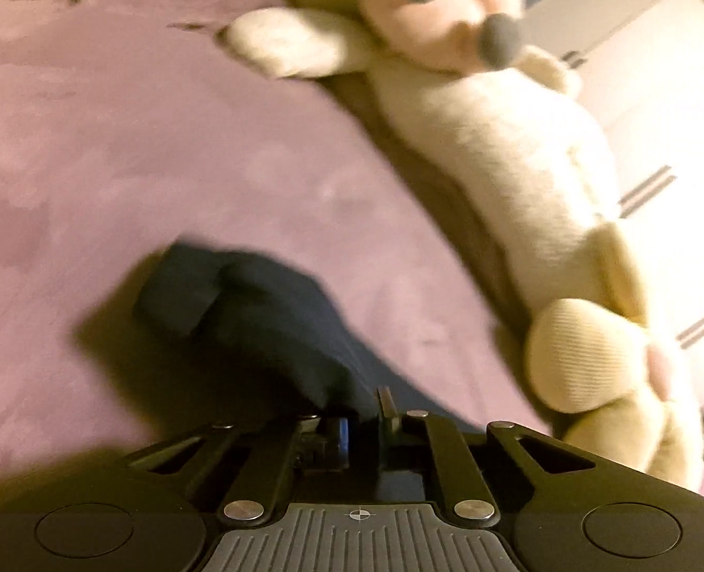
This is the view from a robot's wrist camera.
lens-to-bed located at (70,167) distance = 17cm.
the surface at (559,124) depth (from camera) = 49cm.
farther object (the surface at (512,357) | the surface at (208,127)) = The surface at (512,357).
